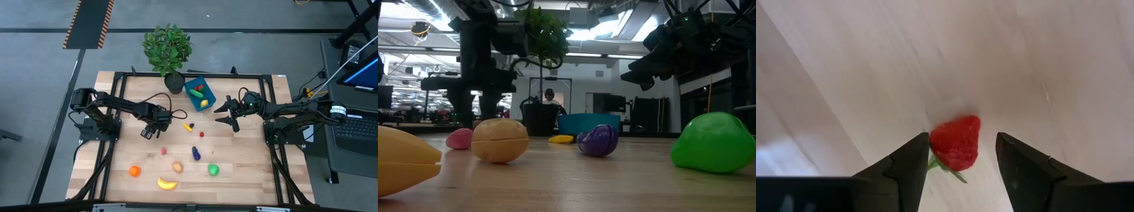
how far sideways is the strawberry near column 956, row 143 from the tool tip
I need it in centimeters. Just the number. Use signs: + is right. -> -0.4
